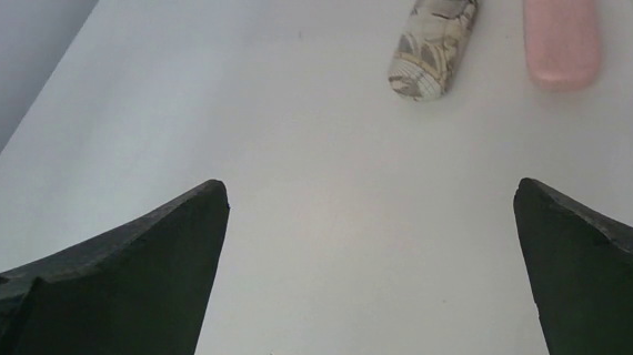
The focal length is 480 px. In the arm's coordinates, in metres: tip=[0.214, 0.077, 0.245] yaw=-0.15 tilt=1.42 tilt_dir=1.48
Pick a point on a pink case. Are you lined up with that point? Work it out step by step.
Pink case: pixel (563, 41)
Going straight down, the gripper lands at: (503, 310)
Gap right in the picture ≈ 0.082 m
Gap up in the picture ≈ 0.207 m
Picture right, in the arm's axes = (cos(yaw), sin(yaw)) = (cos(-0.15), sin(-0.15)) = (0.989, -0.149)
Picture up, in the arm's axes = (-sin(yaw), cos(yaw)) = (0.149, 0.989)
Move = gap right × picture right + gap up × picture up = 0.082 × (0.989, -0.149) + 0.207 × (0.149, 0.989) = (0.112, 0.193) m
Goal = tip + move = (0.214, 0.077) + (0.112, 0.193) = (0.326, 0.270) m
Distance to move = √(0.112² + 0.193²) = 0.223 m
Lined up (within 0.02 m)? 0.223 ≥ 0.02, so no
